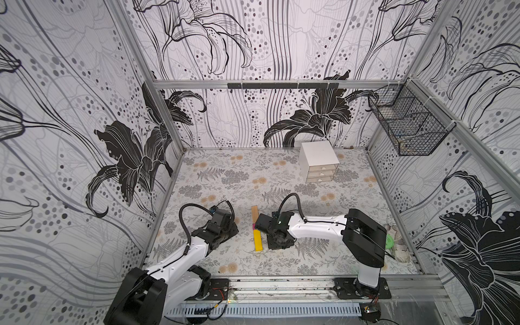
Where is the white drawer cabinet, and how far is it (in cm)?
(319, 161), 98.1 cm
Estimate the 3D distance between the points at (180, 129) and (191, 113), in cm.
14.4
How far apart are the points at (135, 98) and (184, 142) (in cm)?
42.2
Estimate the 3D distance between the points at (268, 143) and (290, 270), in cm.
72.8
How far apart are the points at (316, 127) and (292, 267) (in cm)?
75.8
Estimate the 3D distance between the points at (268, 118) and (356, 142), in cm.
58.2
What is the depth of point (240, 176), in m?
1.101
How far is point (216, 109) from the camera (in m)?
1.065
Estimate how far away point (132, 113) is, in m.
0.820
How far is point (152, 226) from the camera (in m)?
0.973
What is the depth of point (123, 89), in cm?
76.7
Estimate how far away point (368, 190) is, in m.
1.045
